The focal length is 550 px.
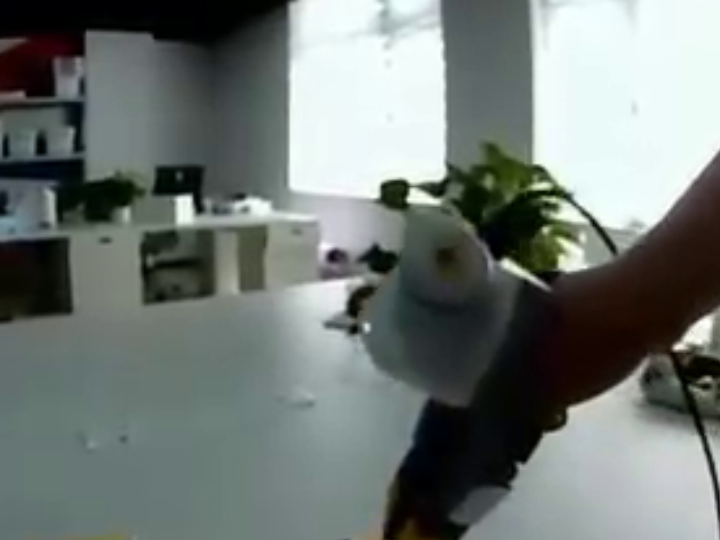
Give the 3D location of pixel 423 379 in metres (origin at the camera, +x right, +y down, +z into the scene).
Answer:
(0.029, 0.046, 0.235)

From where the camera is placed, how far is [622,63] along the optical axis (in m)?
2.460

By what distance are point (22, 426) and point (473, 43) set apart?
3.225 metres

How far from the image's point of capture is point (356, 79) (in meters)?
4.190

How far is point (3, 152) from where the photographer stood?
4.777 meters

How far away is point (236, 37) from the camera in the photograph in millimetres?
5640

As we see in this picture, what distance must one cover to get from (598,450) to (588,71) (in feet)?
8.318

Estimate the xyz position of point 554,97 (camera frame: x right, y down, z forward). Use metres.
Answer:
(1.102, -0.928, 2.804)

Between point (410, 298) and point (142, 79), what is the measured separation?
6.433m

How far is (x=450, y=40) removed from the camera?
328.1 centimetres

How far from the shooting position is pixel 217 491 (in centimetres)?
49.2

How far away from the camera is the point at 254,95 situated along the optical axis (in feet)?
17.758

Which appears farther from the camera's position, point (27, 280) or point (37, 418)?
point (27, 280)

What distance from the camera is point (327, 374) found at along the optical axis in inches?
33.29

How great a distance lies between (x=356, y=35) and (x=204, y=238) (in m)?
2.015

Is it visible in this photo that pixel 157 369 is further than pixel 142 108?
No

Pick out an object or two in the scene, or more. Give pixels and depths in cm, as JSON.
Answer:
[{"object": "bare white table", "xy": [142, 444], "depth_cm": 56.8}]

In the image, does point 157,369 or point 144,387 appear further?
point 157,369
